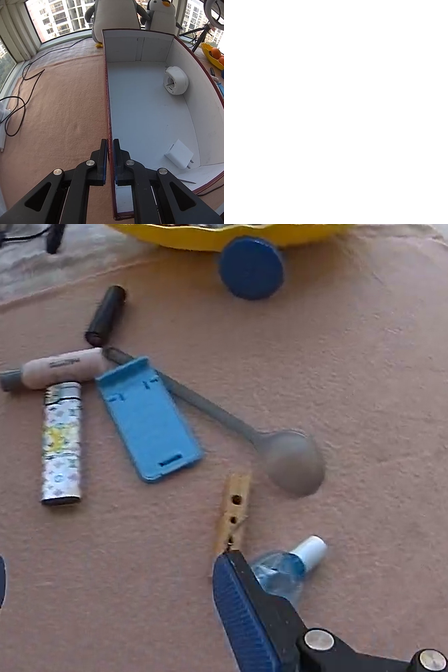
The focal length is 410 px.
greater camera distance (the blue disc at (252, 268), the pink tube at (55, 370)) = blue disc
depth of the spot at pixel (289, 293) (meters) = 0.31
measured depth of the small blue bottle at (289, 563) (meters) = 0.19
closest between the blue phone stand at (146, 418) and the spot at pixel (276, 663) = spot at pixel (276, 663)
the black cylinder at (105, 313) camera range (meters) = 0.27
camera depth of the patterned lighter at (62, 444) (meters) = 0.22
the black cylinder at (105, 313) to the blue disc at (252, 268) straight line (meters) = 0.11
the grey spoon at (266, 440) depth (from camera) (meters) = 0.24
